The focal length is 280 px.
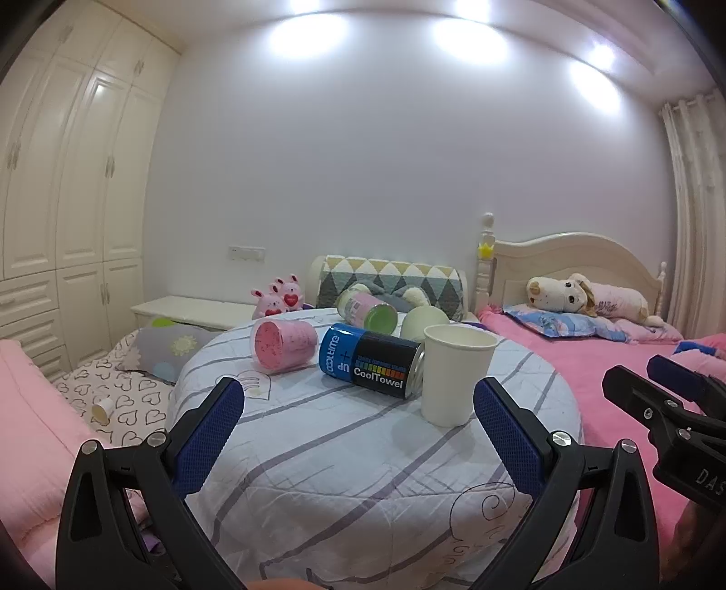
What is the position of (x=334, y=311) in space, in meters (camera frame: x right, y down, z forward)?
(-0.050, 0.028, 0.619)

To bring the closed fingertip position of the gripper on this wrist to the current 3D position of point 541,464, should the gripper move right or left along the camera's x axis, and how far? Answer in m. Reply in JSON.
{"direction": "right", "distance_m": 0.051}

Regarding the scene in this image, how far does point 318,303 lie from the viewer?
1242 millimetres

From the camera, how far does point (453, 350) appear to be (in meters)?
0.215

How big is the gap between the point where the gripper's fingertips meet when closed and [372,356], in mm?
157

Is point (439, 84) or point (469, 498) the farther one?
point (439, 84)

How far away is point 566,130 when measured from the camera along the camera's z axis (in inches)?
44.16

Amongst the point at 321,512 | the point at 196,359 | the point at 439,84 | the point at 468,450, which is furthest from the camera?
the point at 439,84

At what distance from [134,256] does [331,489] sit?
2.093 meters

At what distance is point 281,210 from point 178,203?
77.9cm

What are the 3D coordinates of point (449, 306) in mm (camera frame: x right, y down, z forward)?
(408, 34, 1187)

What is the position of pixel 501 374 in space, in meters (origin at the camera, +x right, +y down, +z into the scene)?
(0.199, 0.105, 0.340)

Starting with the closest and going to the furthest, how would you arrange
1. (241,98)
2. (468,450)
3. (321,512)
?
(321,512) → (468,450) → (241,98)

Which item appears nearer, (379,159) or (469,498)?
(469,498)

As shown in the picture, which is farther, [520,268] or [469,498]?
[520,268]

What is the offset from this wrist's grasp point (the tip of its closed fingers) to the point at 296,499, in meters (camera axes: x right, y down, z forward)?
(-0.040, 0.099, 0.018)

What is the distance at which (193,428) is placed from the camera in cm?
6.9

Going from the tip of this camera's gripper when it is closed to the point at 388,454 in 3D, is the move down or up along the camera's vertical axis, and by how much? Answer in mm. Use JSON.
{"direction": "down", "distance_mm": 87}

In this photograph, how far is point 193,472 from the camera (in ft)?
0.198

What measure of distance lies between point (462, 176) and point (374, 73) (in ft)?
2.592

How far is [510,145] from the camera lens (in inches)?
47.04

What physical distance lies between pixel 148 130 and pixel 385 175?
1.773 meters

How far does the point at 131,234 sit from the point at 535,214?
2543mm

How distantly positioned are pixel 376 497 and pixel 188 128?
2.121m

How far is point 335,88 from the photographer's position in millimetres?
1252

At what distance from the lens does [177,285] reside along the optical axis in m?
1.582

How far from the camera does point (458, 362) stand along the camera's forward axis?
0.708ft
